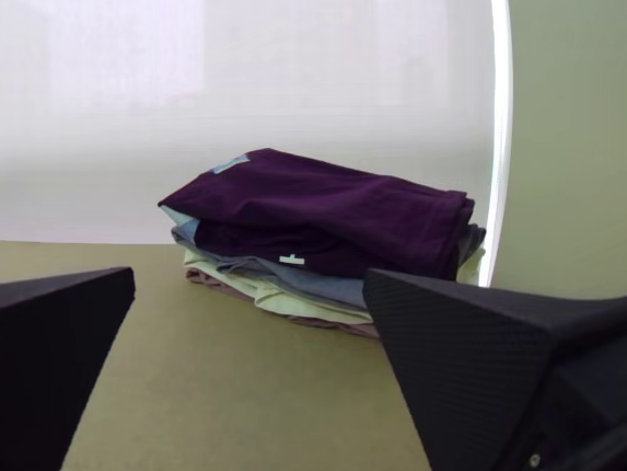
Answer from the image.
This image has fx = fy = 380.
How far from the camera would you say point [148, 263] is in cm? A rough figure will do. 47
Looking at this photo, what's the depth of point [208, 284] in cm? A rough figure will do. 42
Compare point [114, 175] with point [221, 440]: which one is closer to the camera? point [221, 440]
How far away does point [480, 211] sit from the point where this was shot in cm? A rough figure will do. 75
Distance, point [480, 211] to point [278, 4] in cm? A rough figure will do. 57
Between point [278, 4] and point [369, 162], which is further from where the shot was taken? point [369, 162]
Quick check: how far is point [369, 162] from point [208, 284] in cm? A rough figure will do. 37
